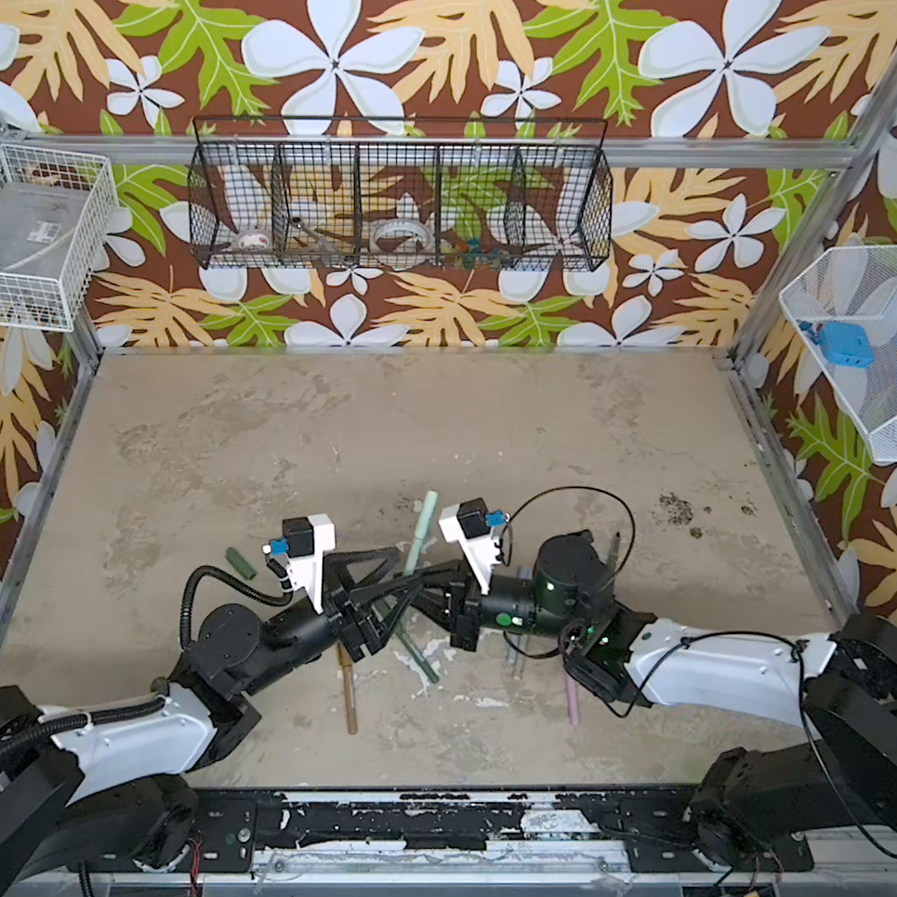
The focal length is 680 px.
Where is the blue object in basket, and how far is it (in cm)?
(844, 345), 86.7 cm
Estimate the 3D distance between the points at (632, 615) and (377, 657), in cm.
35.1
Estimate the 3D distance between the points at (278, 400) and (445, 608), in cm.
54.8
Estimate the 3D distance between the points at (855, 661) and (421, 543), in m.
0.382
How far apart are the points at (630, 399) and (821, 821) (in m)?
0.711
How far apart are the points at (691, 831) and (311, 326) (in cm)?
90.5
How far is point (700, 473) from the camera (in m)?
1.068
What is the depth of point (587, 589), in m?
0.619
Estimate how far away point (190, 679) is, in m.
0.656
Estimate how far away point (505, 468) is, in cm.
107.4
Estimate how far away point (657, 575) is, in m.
0.954
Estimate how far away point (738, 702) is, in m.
0.548
